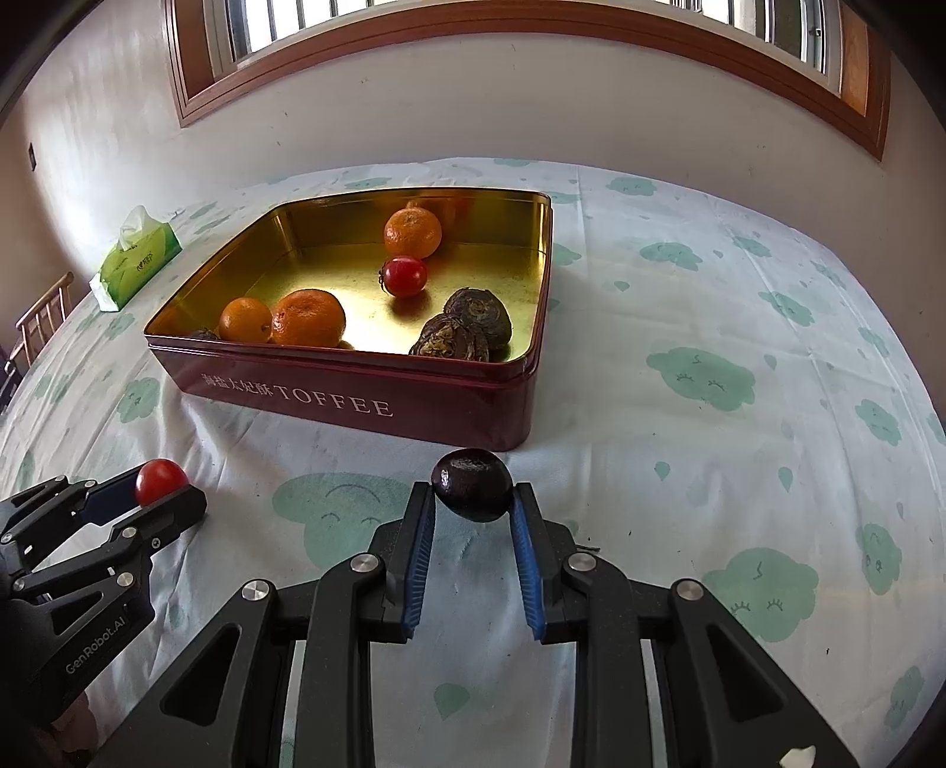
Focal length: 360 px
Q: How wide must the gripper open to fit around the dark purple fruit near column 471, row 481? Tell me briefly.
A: I'd put it at 0.027 m.
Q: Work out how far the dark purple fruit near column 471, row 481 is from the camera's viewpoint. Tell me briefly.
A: That's 0.114 m.
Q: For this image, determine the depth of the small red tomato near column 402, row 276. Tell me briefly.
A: That's 0.213 m.
